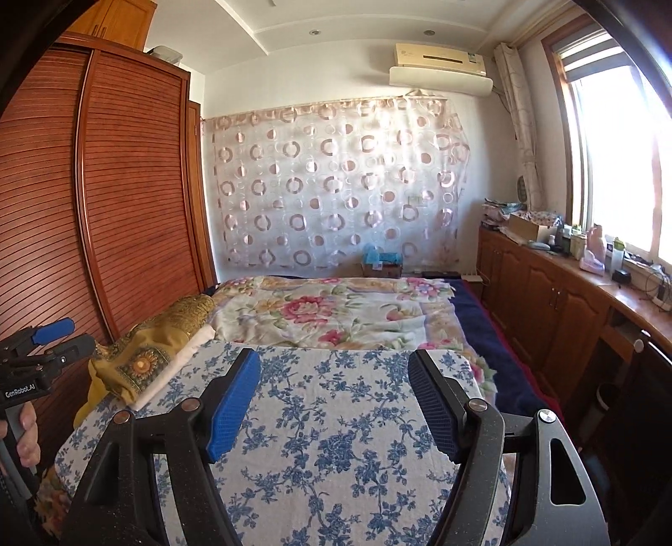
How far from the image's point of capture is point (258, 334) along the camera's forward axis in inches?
40.95

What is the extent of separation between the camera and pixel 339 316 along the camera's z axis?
1.16 m

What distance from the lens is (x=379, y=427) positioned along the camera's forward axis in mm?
303

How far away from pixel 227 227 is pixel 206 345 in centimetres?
187.6

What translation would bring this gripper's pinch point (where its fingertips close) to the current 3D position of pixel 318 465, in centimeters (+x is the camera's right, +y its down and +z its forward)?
(-2.1, 17.6, 12.4)

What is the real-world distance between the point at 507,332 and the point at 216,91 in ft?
10.03

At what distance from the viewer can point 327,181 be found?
193.1cm

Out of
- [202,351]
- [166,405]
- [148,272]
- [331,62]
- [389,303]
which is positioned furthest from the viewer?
[331,62]

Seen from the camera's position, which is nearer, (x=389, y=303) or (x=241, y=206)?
(x=389, y=303)

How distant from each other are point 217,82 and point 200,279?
6.016ft

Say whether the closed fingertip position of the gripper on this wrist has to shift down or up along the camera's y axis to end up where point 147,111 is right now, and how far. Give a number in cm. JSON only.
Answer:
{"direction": "up", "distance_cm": 81.4}

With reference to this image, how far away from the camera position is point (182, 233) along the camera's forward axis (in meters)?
1.14

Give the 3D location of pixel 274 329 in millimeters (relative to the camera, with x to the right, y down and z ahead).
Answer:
(-261, 188, 1080)

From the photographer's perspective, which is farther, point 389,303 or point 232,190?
point 232,190

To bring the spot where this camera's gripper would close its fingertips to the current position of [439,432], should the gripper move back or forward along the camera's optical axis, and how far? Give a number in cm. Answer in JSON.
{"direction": "back", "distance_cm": 5.2}

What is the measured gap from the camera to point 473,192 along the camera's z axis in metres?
1.83

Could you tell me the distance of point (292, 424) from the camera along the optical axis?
31.6cm

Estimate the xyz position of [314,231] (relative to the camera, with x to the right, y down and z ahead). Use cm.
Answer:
(-17.3, -44.3, 209.0)

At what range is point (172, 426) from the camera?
2.48 inches

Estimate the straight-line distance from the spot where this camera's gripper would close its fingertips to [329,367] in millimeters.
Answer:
315

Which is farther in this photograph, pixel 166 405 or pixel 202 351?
pixel 202 351

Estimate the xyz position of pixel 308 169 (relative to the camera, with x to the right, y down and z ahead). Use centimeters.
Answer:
(-21.3, -92.2, 189.7)

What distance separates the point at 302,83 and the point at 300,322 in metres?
1.87

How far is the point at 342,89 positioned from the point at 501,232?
164.8cm

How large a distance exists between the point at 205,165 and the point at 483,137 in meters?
2.40

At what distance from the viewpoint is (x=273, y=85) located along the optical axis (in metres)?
1.64

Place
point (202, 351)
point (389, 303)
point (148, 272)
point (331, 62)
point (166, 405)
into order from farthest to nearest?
point (331, 62), point (389, 303), point (148, 272), point (202, 351), point (166, 405)
